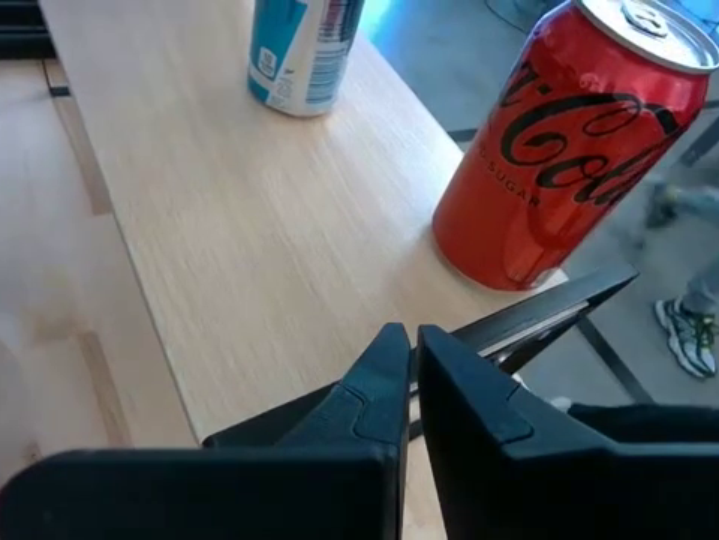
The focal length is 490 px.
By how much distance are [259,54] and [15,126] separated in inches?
10.92

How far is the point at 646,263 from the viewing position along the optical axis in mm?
1846

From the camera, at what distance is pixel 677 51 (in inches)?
6.05

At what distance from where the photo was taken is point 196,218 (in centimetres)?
21.9

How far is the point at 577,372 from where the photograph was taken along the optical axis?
1464 millimetres

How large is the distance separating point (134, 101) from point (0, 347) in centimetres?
17.7

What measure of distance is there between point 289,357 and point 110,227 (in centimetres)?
25.1

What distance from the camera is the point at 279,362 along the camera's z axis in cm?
19.0

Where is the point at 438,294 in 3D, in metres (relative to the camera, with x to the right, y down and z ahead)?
(0.037, 0.012, 0.229)

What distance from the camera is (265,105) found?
27.6cm

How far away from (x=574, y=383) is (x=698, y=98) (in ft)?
4.739

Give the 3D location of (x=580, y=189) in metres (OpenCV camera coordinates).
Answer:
(0.082, -0.030, 0.177)

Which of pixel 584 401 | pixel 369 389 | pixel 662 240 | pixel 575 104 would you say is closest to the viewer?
pixel 369 389

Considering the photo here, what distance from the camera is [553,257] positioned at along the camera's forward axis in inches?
8.27

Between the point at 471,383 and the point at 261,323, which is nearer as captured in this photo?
the point at 471,383

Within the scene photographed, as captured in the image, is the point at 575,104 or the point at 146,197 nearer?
the point at 575,104

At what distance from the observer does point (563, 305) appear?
0.204 meters

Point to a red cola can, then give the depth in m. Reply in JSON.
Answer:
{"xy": [574, 150], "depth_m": 0.167}
